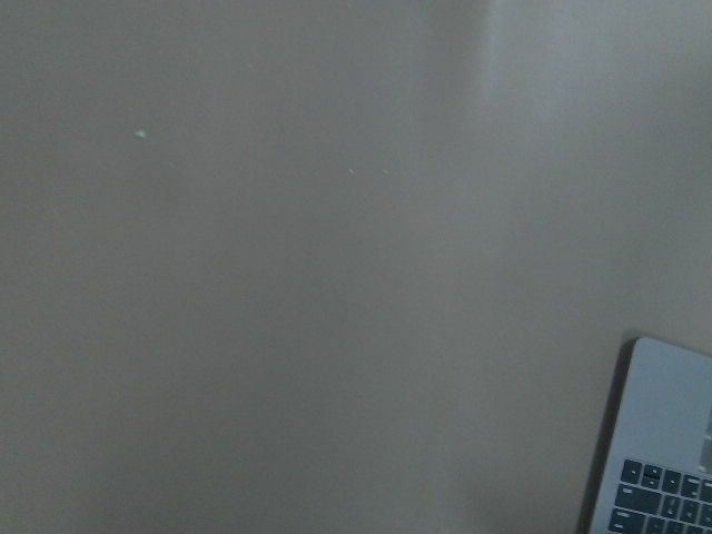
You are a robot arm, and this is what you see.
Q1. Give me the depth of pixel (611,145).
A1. 40.2 cm from the camera.

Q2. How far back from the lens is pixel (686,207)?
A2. Somewhere near 42.2 cm.

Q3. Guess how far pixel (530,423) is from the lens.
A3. Its depth is about 37.6 cm.

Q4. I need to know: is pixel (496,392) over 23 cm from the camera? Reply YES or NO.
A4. YES

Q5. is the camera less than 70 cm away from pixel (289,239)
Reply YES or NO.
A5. YES

